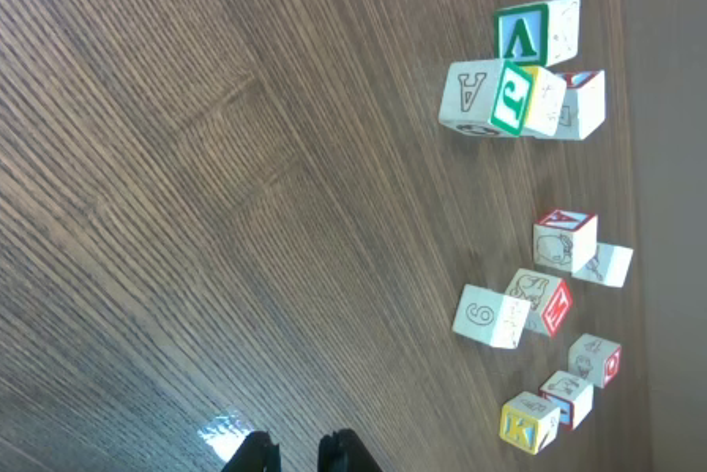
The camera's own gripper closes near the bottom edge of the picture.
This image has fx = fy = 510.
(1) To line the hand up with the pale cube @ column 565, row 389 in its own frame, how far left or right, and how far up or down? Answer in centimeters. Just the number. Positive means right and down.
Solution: (21, 18)
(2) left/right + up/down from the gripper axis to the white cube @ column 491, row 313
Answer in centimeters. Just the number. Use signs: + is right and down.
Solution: (11, 7)
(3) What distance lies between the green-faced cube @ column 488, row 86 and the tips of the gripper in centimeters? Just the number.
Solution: 21
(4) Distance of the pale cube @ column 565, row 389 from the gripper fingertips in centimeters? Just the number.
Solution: 38
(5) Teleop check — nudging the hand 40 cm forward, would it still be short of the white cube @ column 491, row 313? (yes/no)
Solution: no
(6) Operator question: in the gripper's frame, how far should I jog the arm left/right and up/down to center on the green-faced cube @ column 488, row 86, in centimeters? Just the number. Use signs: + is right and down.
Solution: (9, -5)
